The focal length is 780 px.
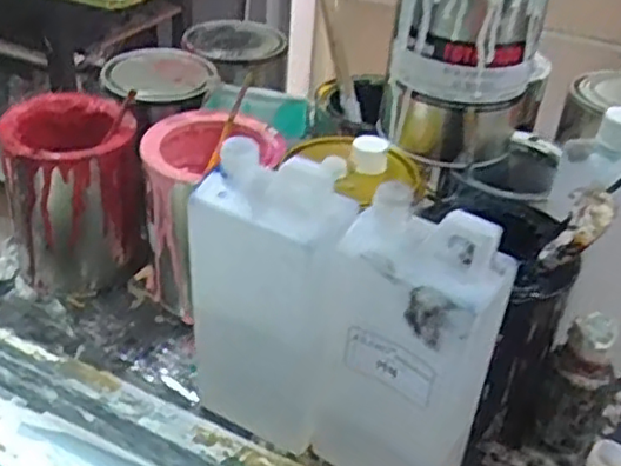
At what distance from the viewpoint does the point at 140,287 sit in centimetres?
69.5

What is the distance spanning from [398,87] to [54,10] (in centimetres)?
119.9

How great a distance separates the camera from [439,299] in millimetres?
427

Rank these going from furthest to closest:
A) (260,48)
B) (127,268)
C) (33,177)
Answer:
(260,48), (127,268), (33,177)

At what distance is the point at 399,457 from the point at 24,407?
271mm

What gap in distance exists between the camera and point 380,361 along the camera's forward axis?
1.576 feet

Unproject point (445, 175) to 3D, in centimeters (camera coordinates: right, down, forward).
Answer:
(10.5, -4.4, 61.1)

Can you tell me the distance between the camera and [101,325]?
66.0cm

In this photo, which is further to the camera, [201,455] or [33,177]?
[33,177]

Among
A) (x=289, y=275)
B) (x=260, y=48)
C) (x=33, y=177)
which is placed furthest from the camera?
(x=260, y=48)

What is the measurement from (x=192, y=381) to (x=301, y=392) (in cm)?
12.5

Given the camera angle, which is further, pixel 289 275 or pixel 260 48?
pixel 260 48

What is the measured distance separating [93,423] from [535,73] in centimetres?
53.7

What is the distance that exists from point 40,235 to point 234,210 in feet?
0.836

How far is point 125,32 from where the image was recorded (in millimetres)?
1867

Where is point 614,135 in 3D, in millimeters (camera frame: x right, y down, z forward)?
(204, -65, 527)

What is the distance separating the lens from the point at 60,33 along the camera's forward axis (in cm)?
161.8

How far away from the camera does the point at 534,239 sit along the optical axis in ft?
1.834

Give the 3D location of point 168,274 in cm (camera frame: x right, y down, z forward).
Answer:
(-11.6, 3.4, 63.9)

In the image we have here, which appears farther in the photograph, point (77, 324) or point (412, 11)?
point (77, 324)

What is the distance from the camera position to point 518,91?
58.0cm

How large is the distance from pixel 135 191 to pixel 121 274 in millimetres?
82

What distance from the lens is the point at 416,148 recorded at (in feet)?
2.052
